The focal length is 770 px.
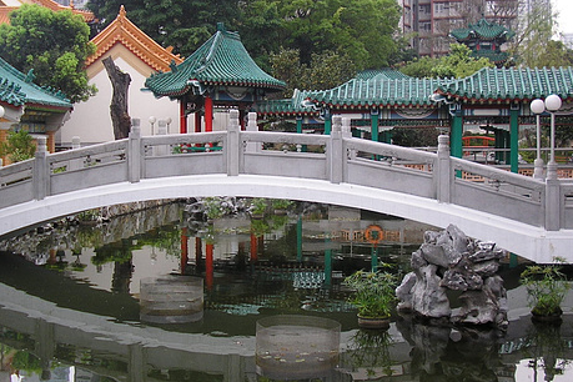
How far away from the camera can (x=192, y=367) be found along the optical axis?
8.20 meters

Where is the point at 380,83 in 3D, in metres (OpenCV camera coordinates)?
(2.53, -2.92, 20.81)

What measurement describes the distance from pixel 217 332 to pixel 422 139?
26159mm

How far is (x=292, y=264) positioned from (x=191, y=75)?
8.72m

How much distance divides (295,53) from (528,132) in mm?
11400

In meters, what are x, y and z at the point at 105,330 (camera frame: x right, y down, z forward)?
(-2.27, 1.74, 9.61)

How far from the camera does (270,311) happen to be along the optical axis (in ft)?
35.0

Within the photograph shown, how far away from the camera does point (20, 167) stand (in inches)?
512

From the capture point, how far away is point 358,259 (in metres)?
14.5

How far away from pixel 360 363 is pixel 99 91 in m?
24.8

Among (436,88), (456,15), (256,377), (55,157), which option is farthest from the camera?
(456,15)

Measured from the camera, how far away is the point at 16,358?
27.6ft

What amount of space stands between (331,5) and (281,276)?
28.2 metres

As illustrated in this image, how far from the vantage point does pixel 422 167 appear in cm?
2097

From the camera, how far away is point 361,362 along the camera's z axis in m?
8.38

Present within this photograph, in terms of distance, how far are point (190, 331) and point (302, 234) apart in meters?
8.31

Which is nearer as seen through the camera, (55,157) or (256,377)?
(256,377)

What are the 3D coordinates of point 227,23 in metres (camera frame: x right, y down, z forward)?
(-2.72, -7.78, 35.28)

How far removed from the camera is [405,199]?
11593 millimetres

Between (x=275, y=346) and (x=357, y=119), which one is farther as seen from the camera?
(x=357, y=119)

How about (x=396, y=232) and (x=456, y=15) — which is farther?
(x=456, y=15)

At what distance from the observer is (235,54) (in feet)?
75.9

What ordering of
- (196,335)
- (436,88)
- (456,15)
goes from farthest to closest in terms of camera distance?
(456,15) > (436,88) > (196,335)
